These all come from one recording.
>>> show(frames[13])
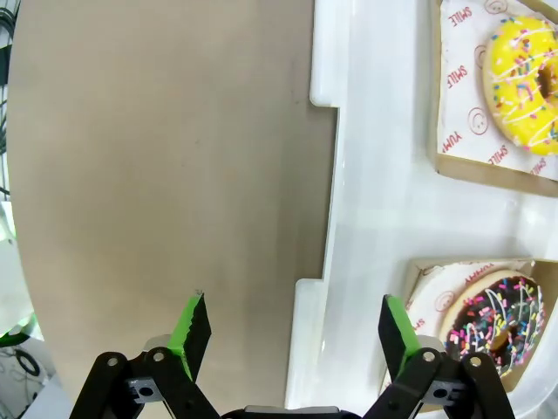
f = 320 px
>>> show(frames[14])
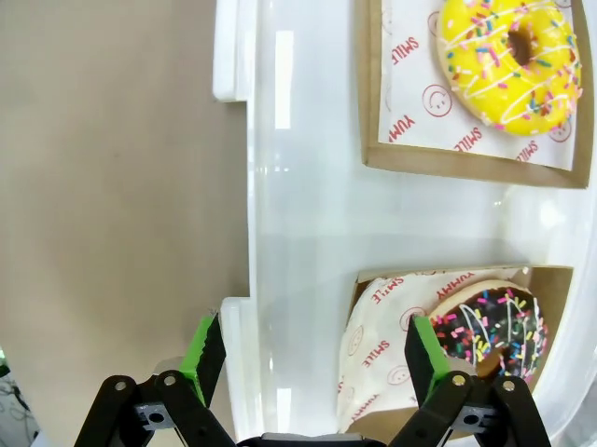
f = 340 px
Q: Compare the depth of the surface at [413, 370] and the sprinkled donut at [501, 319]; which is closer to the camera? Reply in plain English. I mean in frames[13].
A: Of the surface at [413, 370] and the sprinkled donut at [501, 319], the lower depth value goes to the surface at [413, 370].
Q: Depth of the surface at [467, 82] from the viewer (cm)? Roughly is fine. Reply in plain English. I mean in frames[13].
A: The camera sees the surface at [467, 82] at a depth of 16 centimetres.
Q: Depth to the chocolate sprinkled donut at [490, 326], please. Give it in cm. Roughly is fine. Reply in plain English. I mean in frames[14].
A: Relative to the camera, the chocolate sprinkled donut at [490, 326] sits at a depth of 16 centimetres.
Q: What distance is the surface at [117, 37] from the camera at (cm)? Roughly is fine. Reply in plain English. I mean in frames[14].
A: Along the camera's viewing axis, the surface at [117, 37] is 15 centimetres out.
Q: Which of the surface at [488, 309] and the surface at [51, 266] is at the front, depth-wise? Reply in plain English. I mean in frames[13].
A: Measured from the camera, the closer of the surface at [488, 309] and the surface at [51, 266] is the surface at [488, 309].
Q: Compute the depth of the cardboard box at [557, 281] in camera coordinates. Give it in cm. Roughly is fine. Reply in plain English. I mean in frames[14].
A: The distance between the camera and the cardboard box at [557, 281] comes out to 16 centimetres.
